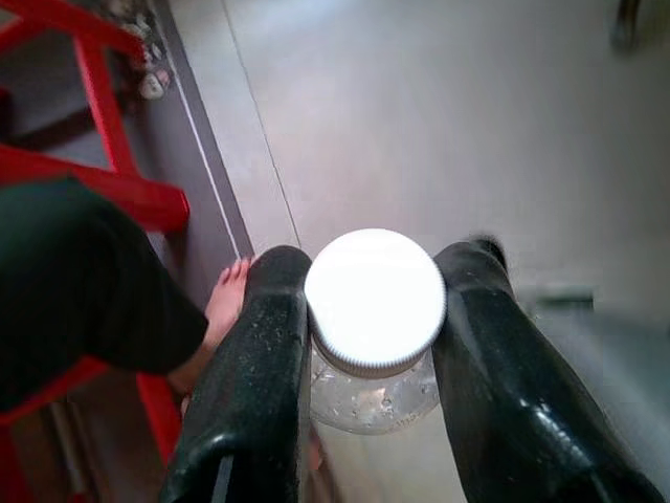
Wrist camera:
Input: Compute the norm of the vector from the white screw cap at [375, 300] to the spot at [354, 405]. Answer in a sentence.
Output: The Euclidean distance from the white screw cap at [375, 300] to the spot at [354, 405] measures 37 millimeters.
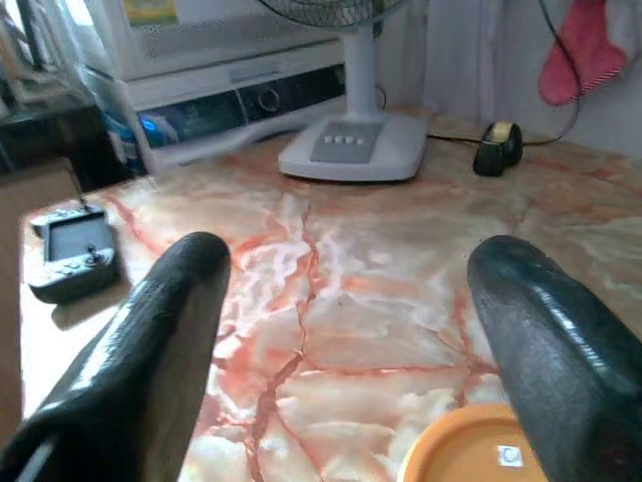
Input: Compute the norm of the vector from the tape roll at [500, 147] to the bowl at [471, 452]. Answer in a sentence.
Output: The Euclidean distance from the tape roll at [500, 147] to the bowl at [471, 452] measures 496 millimeters.
